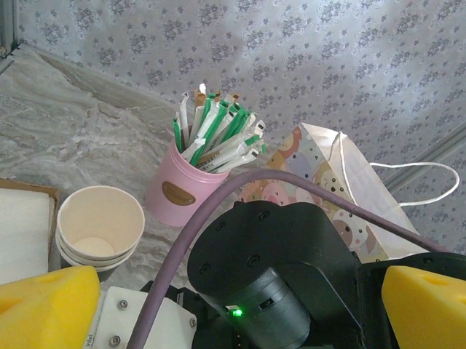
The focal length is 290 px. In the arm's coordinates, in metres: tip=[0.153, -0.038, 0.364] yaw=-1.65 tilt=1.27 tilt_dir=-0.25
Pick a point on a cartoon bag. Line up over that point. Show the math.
Cartoon bag: at (308, 154)
Spot straight below the gripper: below the picture
Offset right in the picture ≈ 0.164 m
Offset up in the picture ≈ 0.259 m
Picture right, in the arm's axes = (cos(yaw), sin(yaw)) = (cos(-1.65), sin(-1.65)) = (-0.079, -0.997)
Picture up, in the arm's axes = (-sin(yaw), cos(yaw)) = (0.997, -0.079)
Move = offset right × picture right + offset up × picture up = 0.164 × (-0.079, -0.997) + 0.259 × (0.997, -0.079) = (0.245, -0.184) m
Goal = tip + move = (0.153, -0.038) + (0.245, -0.184) = (0.398, -0.222) m
Distance to move = √(0.245² + (-0.184)²) = 0.306 m
Lined up before moving (within 0.02 m)? 0.306 ≥ 0.02, so no
